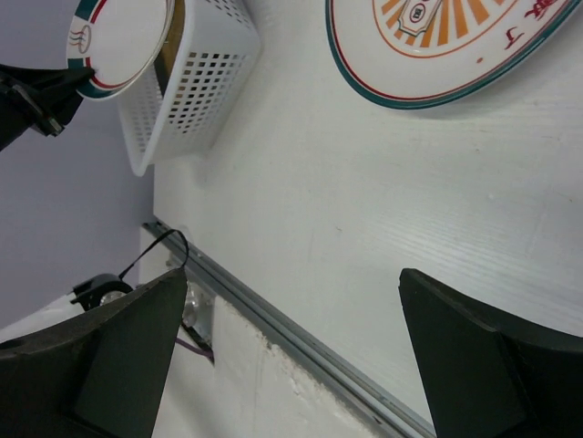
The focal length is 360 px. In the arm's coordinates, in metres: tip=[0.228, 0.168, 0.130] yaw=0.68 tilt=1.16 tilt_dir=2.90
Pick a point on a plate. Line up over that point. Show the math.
Plate: pixel (410, 54)
Going straight down, the gripper lands at: (466, 253)
Offset right in the image ~ -0.040 m
Offset up in the image ~ 0.142 m
Image right, in the arm's axes = (cos(yaw), sin(yaw)) = (cos(0.68), sin(0.68)) = (0.778, 0.629)
Image up, in the arm's axes = (-sin(yaw), cos(yaw)) = (-0.629, 0.778)
Move = offset right * image right + offset up * image up = -0.040 * (0.778, 0.629) + 0.142 * (-0.629, 0.778) = (-0.120, 0.085) m
Goal = tip + move = (0.228, 0.168) + (-0.120, 0.085) = (0.108, 0.253) m
Length of the move = sqrt((-0.120)**2 + 0.085**2) = 0.147 m
Lined up already (within 0.02 m)? 0.147 >= 0.02, so no
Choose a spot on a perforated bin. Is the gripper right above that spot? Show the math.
Perforated bin: pixel (177, 123)
Going straight down, the gripper lands at: (466, 253)
Offset right in the image ~ -0.307 m
Offset up in the image ~ 0.135 m
Image right, in the arm's axes = (cos(yaw), sin(yaw)) = (cos(0.68), sin(0.68)) = (0.778, 0.629)
Image up, in the arm's axes = (-sin(yaw), cos(yaw)) = (-0.629, 0.778)
Move = offset right * image right + offset up * image up = -0.307 * (0.778, 0.629) + 0.135 * (-0.629, 0.778) = (-0.324, -0.088) m
Goal = tip + move = (0.228, 0.168) + (-0.324, -0.088) = (-0.096, 0.080) m
Length of the move = sqrt((-0.324)**2 + (-0.088)**2) = 0.336 m
Lined up (within 0.02 m)? 0.336 >= 0.02, so no
